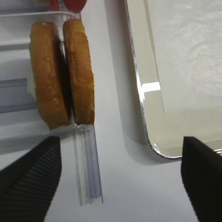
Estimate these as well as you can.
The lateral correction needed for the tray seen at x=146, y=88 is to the right.
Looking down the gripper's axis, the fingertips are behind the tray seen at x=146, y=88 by 15.9 centimeters.
